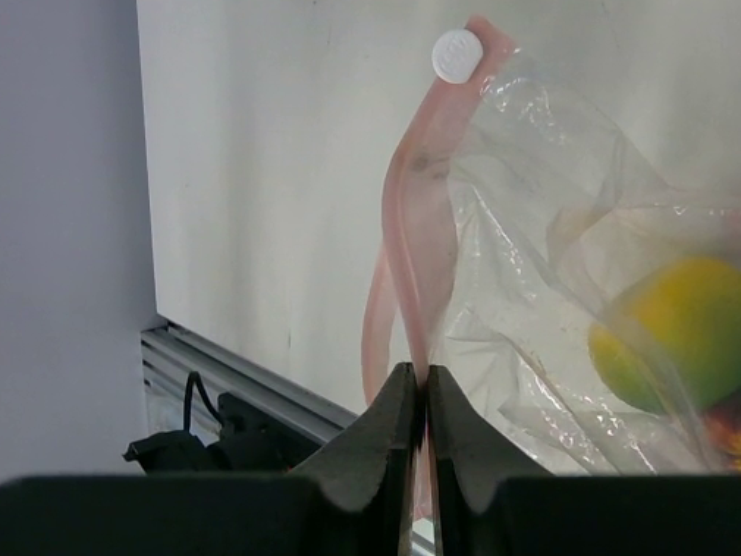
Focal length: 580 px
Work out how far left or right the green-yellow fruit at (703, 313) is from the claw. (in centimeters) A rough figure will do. 13 to the right
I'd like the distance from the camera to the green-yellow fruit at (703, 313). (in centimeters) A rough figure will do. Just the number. 26
